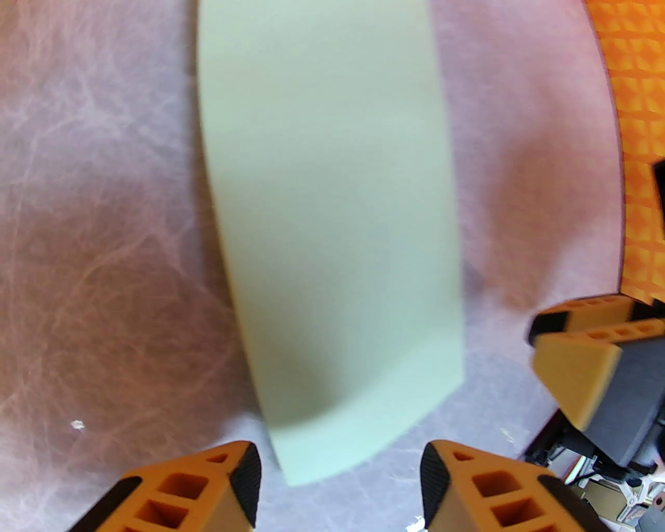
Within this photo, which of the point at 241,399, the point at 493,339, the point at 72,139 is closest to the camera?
the point at 72,139

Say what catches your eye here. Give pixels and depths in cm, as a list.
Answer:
- paper (332, 207): 10.5 cm

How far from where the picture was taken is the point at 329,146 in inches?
3.97

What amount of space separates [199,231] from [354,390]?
0.258 ft

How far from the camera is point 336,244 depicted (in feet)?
0.357

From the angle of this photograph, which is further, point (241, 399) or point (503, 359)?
point (503, 359)

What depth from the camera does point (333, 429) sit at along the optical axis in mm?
123

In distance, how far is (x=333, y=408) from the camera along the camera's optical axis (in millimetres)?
121

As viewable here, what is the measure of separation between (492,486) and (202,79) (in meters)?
0.129

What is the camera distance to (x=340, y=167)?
0.342ft

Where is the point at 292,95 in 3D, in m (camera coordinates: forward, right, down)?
(0.091, -0.010, -0.053)

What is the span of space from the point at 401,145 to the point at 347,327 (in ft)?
0.218

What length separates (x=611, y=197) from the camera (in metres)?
0.312

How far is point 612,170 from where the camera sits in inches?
12.09

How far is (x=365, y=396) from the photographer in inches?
5.04

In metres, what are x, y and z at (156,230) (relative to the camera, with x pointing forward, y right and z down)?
(0.080, -0.043, -0.012)

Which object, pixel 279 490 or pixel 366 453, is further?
pixel 366 453

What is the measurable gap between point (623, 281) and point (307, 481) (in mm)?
625
